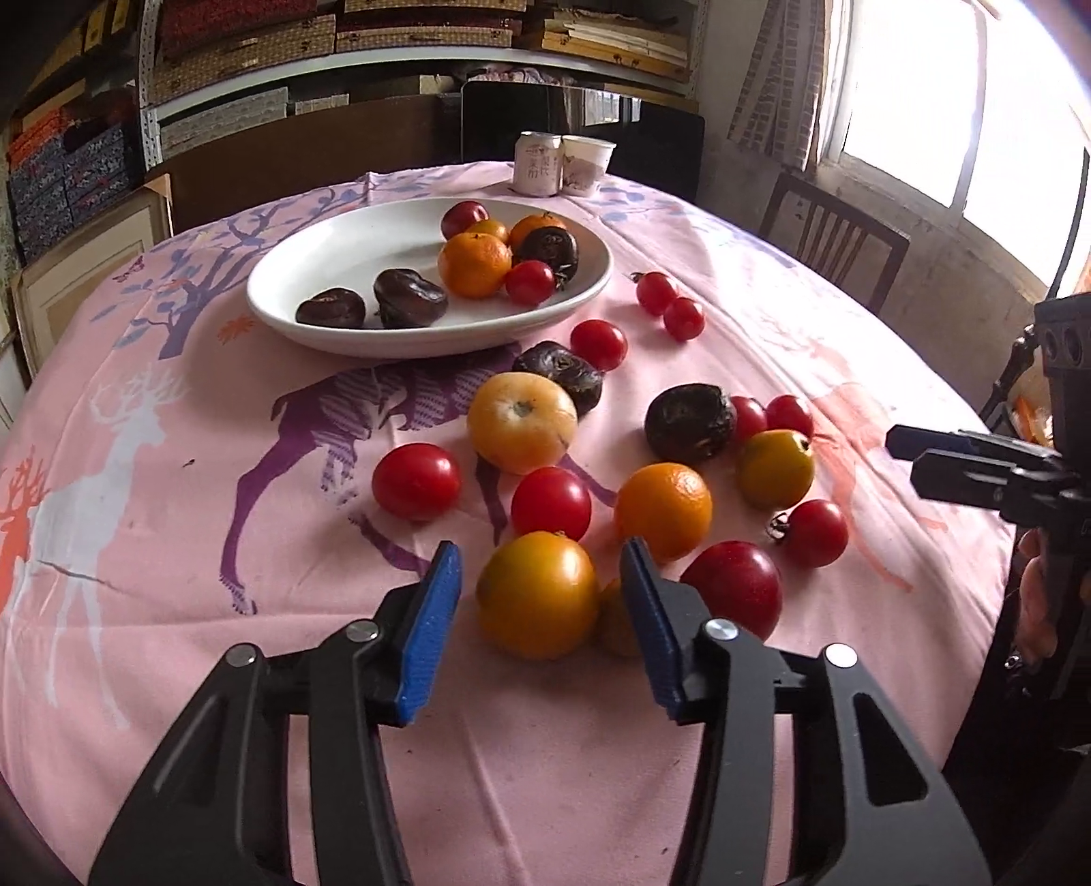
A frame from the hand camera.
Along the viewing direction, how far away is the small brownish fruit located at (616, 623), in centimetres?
11.8 centimetres from the camera.
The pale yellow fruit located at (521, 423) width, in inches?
The pale yellow fruit located at (521, 423): about 1.7 inches.
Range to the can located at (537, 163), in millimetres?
About 456 millimetres.
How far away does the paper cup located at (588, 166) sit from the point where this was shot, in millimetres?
Roughly 471 millimetres from the viewpoint.
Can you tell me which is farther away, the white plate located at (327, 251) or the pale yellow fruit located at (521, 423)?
My answer is the white plate.
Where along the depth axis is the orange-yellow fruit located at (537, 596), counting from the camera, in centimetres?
11.0 centimetres from the camera.
